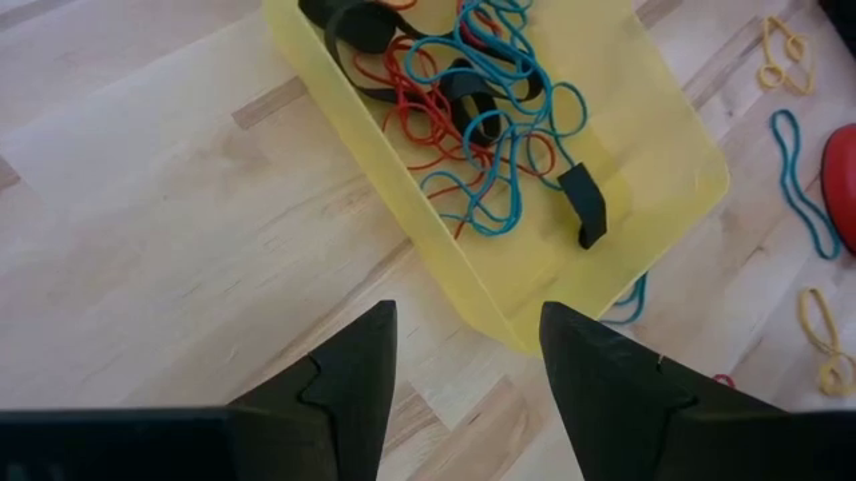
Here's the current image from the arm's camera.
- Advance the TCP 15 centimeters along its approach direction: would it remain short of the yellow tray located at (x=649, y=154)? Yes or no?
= Yes
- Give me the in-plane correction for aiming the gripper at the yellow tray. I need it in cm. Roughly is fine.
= right 15 and up 1
